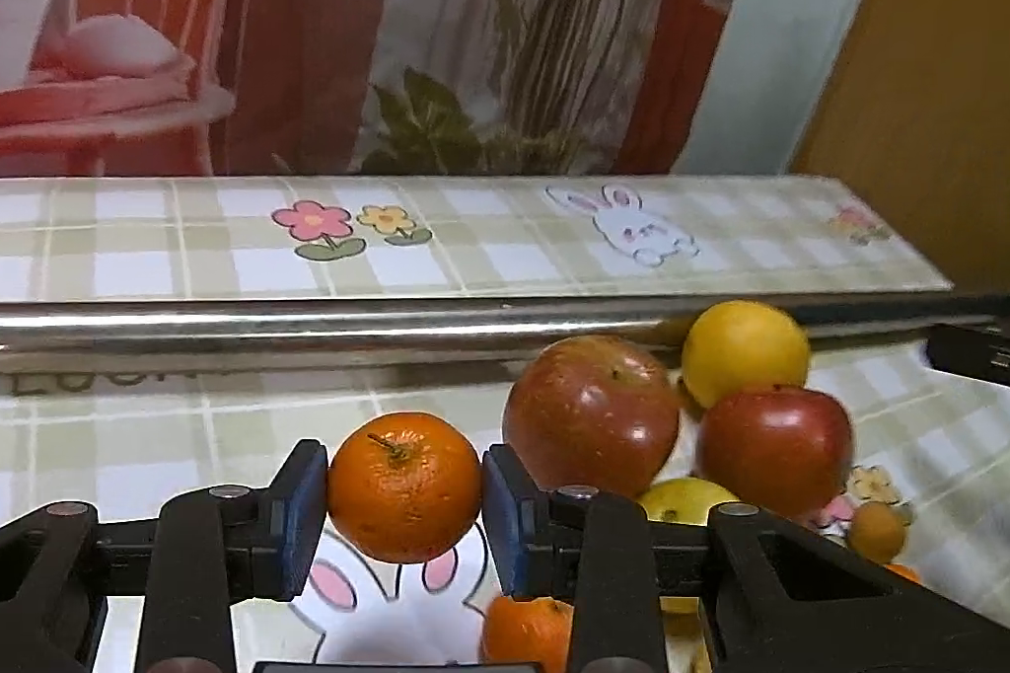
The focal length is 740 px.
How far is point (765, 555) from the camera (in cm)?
8.4
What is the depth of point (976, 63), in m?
0.490
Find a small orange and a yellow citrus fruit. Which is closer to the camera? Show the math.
Small orange: at (404, 480), depth ~ 14.0 cm
Yellow citrus fruit: at (739, 346), depth ~ 28.9 cm
Compare the depths: 14.0 < 28.9
Closer to the camera: small orange
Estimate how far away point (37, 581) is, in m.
0.073
